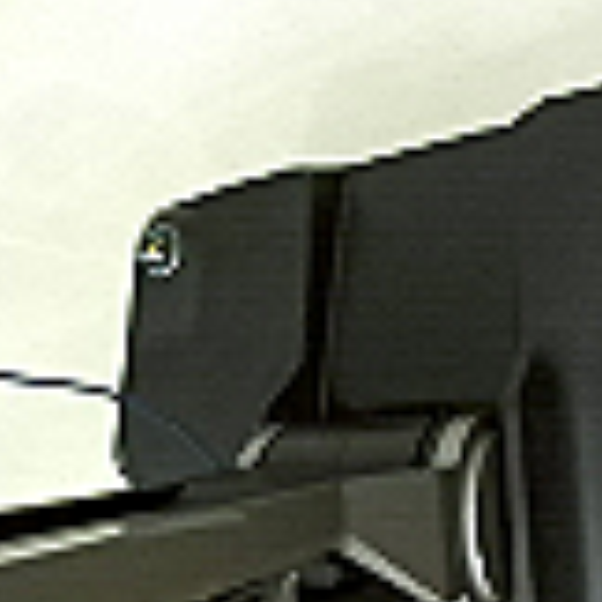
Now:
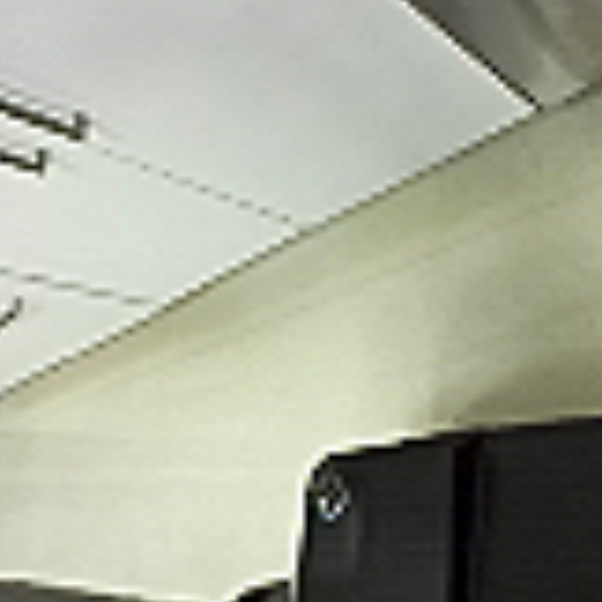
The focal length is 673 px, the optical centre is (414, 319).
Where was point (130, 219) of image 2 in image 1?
out of view
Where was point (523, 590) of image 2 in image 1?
[390, 321]
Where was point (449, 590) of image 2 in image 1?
[303, 327]
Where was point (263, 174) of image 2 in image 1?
out of view
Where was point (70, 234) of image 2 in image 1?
out of view
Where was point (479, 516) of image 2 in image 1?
[339, 253]
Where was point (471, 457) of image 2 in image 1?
[331, 189]
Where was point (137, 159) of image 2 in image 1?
out of view
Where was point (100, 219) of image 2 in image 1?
out of view
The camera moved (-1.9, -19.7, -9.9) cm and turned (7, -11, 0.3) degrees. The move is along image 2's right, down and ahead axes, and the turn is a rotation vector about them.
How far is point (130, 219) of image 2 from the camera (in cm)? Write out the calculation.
Match in image 1: out of view, so can't triangulate
Depth ≈ 110.7 cm
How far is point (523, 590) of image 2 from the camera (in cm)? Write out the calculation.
Match in image 1: (390, 321)
Lens distortion: small
Corrected for the turn = (390, 321) rotated by (-7, 11, -0.3) degrees = (521, 404)
Parallax in y = 404 - 590 = -186 px
Pixels from centre = 404 - 319 = 85 px
Depth = (focal length × move down - pixels from centre × move ahead) / parallax = (673 × (-19.7) - 85 × (-9.9)) / (-186) = (-13258.1 - (-841.5)) / (-186) = -12416.6 / (-186) = 66.8 cm
